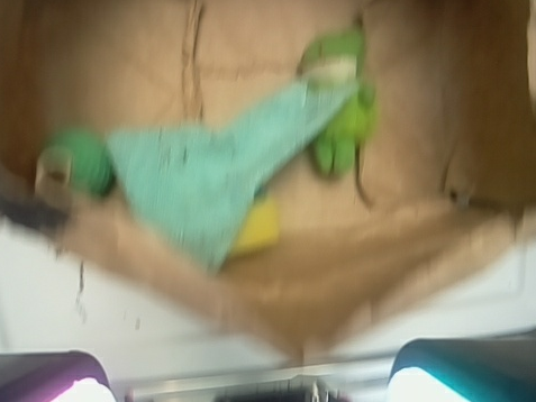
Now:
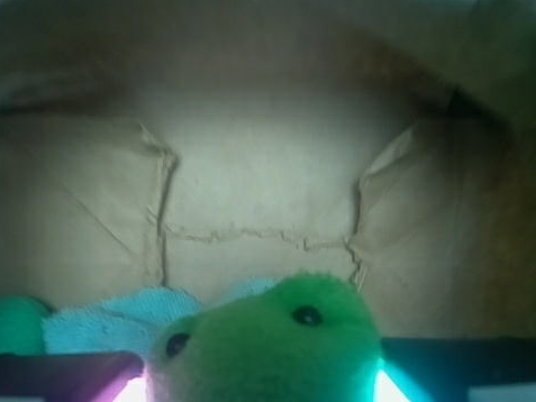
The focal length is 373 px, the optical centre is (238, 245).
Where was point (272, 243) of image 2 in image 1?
[290, 72]
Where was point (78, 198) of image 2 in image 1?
[120, 43]
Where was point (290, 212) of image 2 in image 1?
[303, 45]
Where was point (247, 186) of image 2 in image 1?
[265, 25]
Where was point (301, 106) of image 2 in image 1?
out of view
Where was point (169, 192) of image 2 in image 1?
[198, 33]
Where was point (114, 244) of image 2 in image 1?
[156, 81]
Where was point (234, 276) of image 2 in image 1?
[260, 102]
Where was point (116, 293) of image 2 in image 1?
[162, 123]
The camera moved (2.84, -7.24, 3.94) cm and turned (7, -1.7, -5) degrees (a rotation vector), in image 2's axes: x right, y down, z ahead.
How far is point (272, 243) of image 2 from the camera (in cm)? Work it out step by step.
In image 1: (290, 72)
Lens distortion: small
With the camera's turn undone = (290, 72) rotated by (-7, 1.7, 5) degrees = (311, 129)
Shift in y = 129 − 243 = -114 px
Pixels from centre = 129 − 245 = -116 px
Depth = (focal length × move down − pixels from centre × move ahead) / shift = (373 × (-7.24) − (-116) × 3.94) / (-114) = (-2700.52 − (-457.04)) / (-114) = -2243.48 / (-114) = 19.7 cm
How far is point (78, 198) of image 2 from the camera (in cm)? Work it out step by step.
In image 1: (120, 43)
Lens distortion: too large to triangulate
Estimated depth ≈ 18.6 cm
